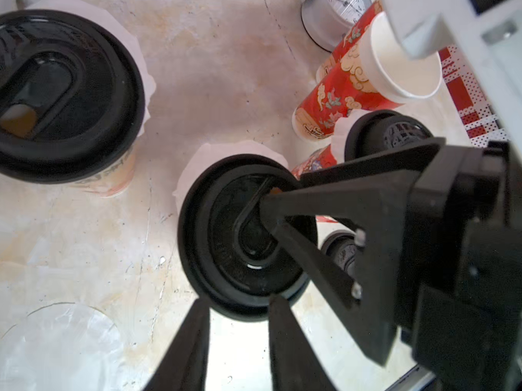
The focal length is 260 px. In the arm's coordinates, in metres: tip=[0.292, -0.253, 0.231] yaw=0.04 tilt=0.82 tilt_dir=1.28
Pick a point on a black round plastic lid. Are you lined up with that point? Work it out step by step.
Black round plastic lid: at (216, 240)
Going straight down, the gripper lands at: (212, 293)
Error right in the picture: about 0.001 m
Error up in the picture: about 0.025 m
Picture right, in the arm's axes = (cos(yaw), sin(yaw)) = (cos(0.04), sin(0.04)) = (0.999, 0.040)
Picture up, in the arm's axes = (-sin(yaw), cos(yaw)) = (-0.040, 0.999)
Move = error right * picture right + error up * picture up = 0.001 * (0.999, 0.040) + 0.025 * (-0.040, 0.999) = (0.000, 0.025) m
New position = tip + move = (0.292, -0.253) + (0.000, 0.025) = (0.292, -0.228) m
Distance to move = sqrt(0.000^2 + 0.025^2) = 0.025 m
Lined up (within 0.02 m)? 0.025 >= 0.02, so no
